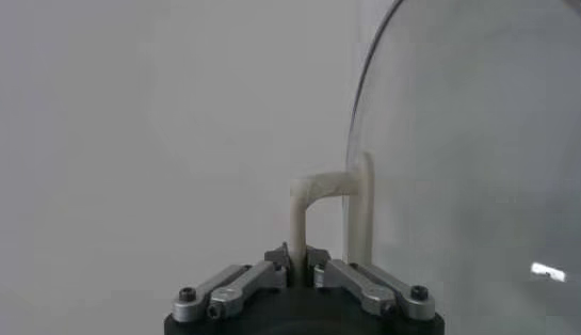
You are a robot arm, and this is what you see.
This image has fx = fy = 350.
Depth reading at the spot at pixel <42, 10> (centimetres)? Digits only.
Answer:
48.9
The spot at pixel <223, 134> is how far from the camera (centimetres)? Digits only.
Answer:
51.1
What depth does the camera see the spot at pixel <299, 58> at (centimetres)? Digits only.
Answer:
51.4
Please give distance of the spot at pixel <223, 134> from the spot at pixel <7, 181>. Measure in centimetres. Digits only.
Answer:
32.5
how far away is the spot at pixel <7, 181> from the camera in this shot
Measure in centimetres. Digits only.
Answer:
49.3
